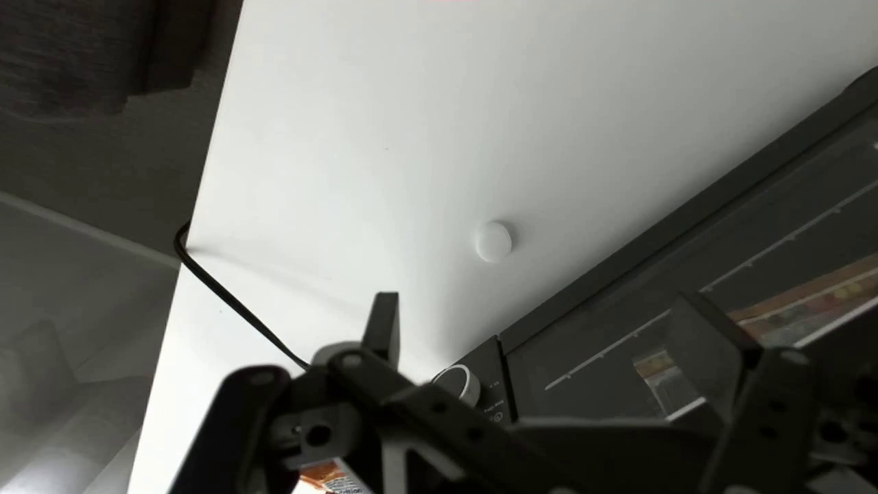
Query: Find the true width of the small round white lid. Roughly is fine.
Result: approximately 3 centimeters
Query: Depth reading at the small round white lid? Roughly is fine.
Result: approximately 37 centimeters
